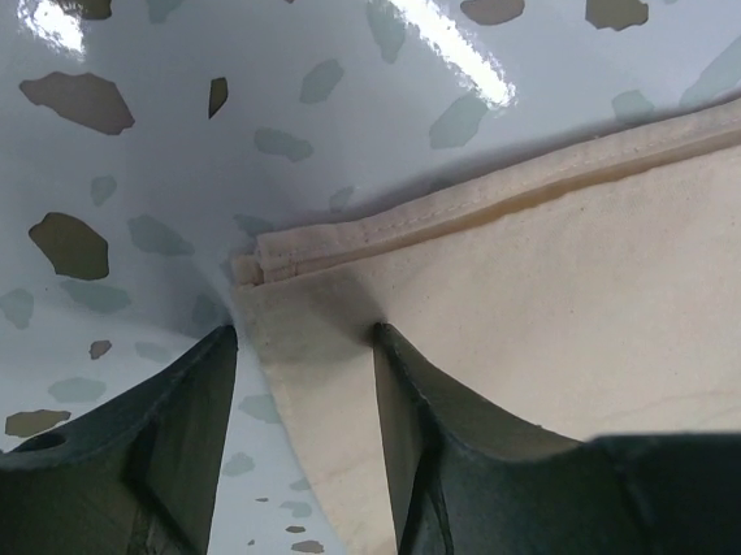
**Question:** From the tips of the fingers, how far forward along the approach axis is the cloth at (566, 281)?
**Answer:** 1.8 cm.

**Question:** Is the cloth at (566, 281) leftward or rightward of the gripper?
**Answer:** Right.

